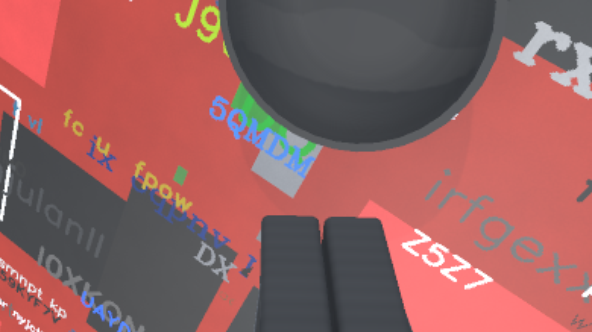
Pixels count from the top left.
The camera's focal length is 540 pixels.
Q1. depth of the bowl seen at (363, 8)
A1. about 187 millimeters

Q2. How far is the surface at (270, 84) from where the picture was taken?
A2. about 196 millimeters

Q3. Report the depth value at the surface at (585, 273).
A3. about 199 millimeters

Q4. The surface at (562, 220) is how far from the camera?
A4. about 194 millimeters

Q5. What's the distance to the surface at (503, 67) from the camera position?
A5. about 182 millimeters

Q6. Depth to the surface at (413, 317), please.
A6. about 235 millimeters

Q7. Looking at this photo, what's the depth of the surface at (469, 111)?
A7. about 192 millimeters

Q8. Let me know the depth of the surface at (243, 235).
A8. about 256 millimeters

